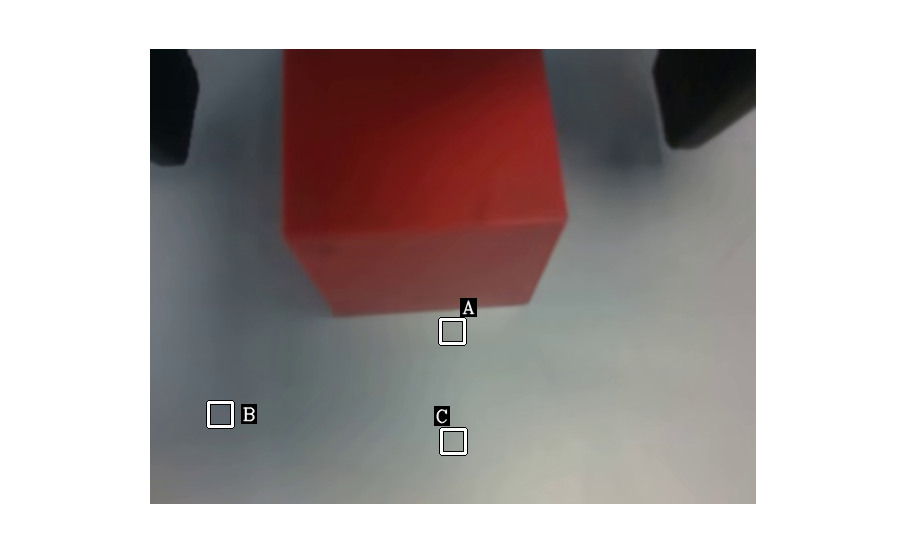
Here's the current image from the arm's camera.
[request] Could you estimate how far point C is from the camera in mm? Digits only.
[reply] 100
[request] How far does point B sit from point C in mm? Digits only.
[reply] 50
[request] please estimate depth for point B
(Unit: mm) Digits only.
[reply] 102
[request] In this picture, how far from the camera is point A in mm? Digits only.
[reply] 108
